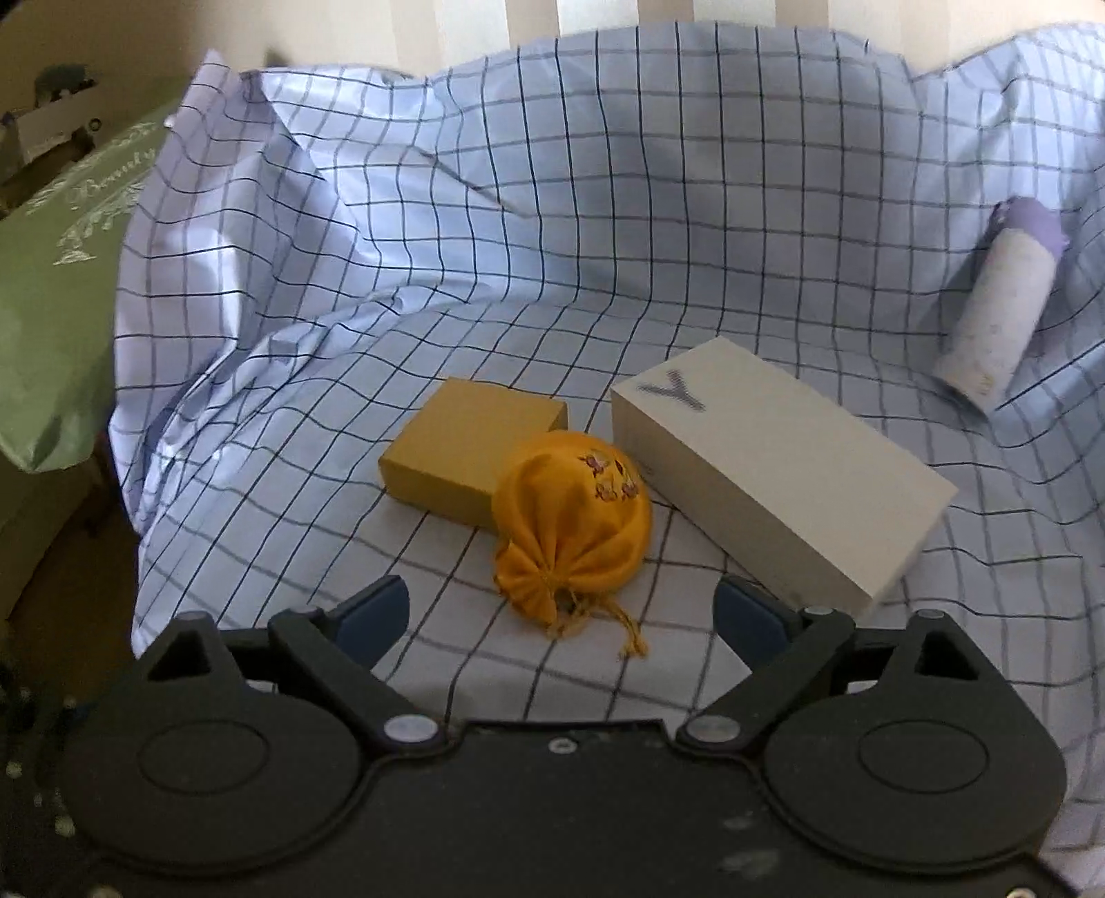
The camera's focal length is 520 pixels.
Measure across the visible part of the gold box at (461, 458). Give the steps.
Actual size ≈ 9.0 cm
Opposite edges: (425, 511), (510, 389)
Size in pixels = √((510 - 425)² + (511 - 389)²) = 149 px
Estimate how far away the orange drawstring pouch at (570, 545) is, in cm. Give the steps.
Actual size ≈ 9.4 cm
Opposite edges: (567, 633), (574, 432)
Size in pixels = √((574 - 567)² + (633 - 432)²) = 201 px
Distance from the camera = focal length × actual size / size in pixels = 520 × 9.4 / 201 = 24.3 cm
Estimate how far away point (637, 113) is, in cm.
35.5
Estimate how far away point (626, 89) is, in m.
0.345
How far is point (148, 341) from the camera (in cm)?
28.3
